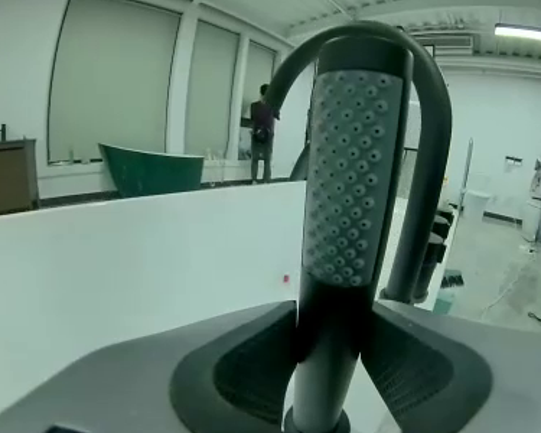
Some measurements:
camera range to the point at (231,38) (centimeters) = 347.8
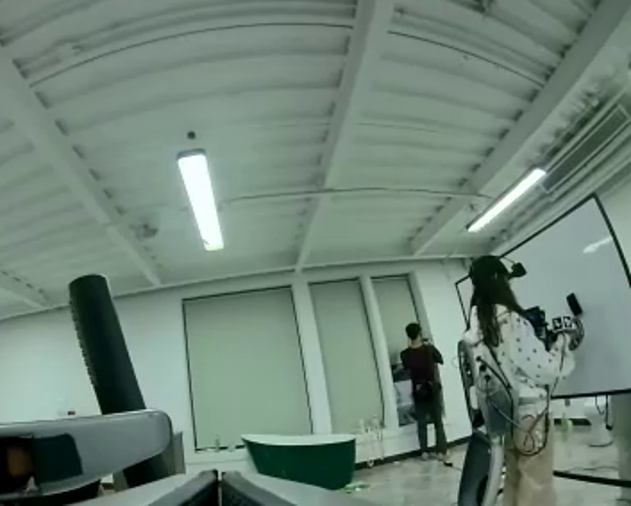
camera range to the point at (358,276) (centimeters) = 490.6
